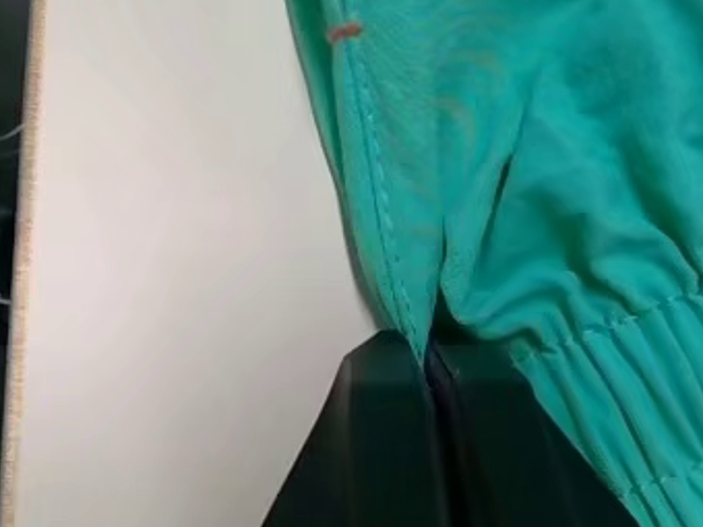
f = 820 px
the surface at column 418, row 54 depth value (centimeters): 10.6
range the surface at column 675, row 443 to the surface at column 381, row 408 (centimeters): 4.2
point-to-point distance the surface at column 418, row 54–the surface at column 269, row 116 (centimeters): 2.1
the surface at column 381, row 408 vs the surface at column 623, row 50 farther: surface at column 623, row 50
